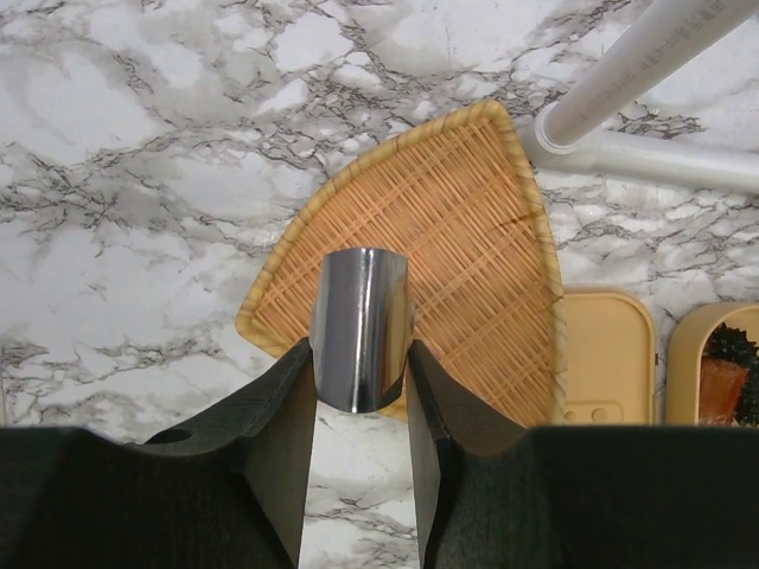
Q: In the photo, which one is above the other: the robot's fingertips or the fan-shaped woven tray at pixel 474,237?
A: The fan-shaped woven tray at pixel 474,237
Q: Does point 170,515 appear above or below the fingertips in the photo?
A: Below
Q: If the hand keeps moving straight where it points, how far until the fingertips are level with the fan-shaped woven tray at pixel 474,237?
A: ~16 cm
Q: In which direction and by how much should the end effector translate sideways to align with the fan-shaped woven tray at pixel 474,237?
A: Right: 7 cm
